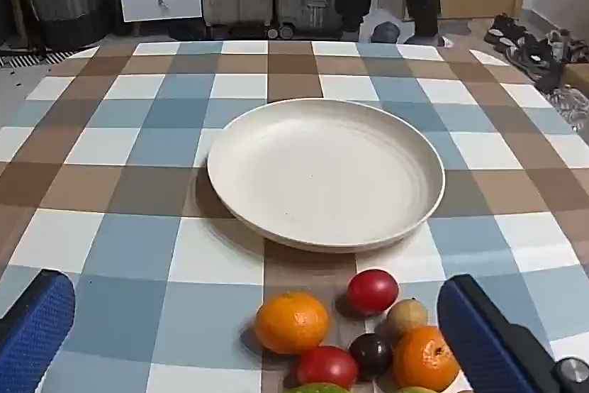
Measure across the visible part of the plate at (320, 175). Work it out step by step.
True size ≈ 19.8 cm
Opposite edges: (209, 175), (444, 175)
Size in the image = 444 − 209 = 235 px
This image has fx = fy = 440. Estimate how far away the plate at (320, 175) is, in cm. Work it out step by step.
Depth = focal length × true size / size in the image = 440 × 19.8 / 235 = 37.1 cm
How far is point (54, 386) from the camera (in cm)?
21.6
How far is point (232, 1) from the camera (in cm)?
176.1
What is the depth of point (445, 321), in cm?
10.4
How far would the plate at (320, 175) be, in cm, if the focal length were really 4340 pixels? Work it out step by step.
Depth = focal length × true size / size in the image = 4340 × 19.8 / 235 = 365.7 cm
